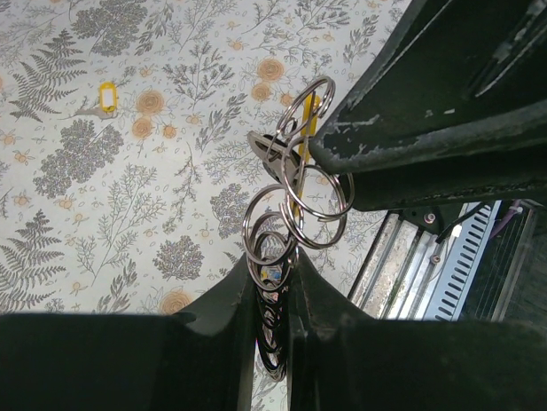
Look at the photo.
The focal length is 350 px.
the spot at pixel (30, 286) depth (from camera) ... 427 mm
camera range to the spot at pixel (425, 65) ... 77 mm
true distance the spot at pixel (482, 59) to the spot at pixel (108, 252) ... 456 mm
depth margin the spot at pixel (262, 18) over the spot at pixel (108, 252) ... 103 mm
distance from camera to the spot at pixel (298, 79) ... 513 mm
depth to the spot at pixel (482, 59) ... 71 mm
